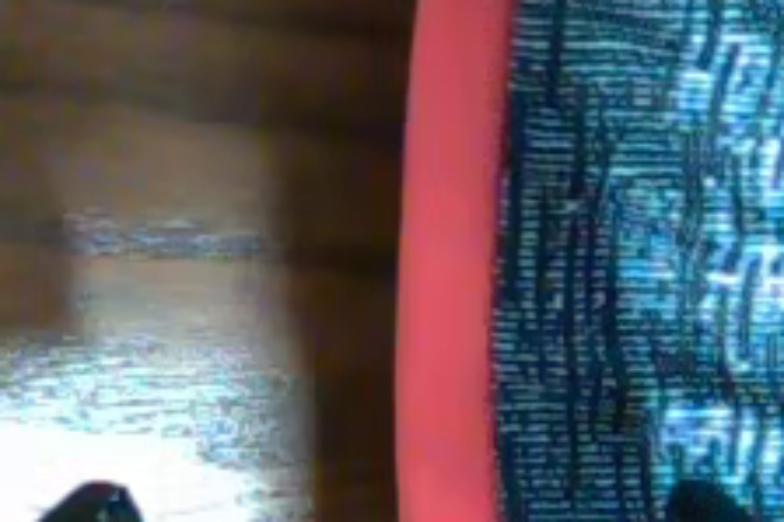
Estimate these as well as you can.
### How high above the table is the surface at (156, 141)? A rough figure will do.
0 inches

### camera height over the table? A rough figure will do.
5 inches

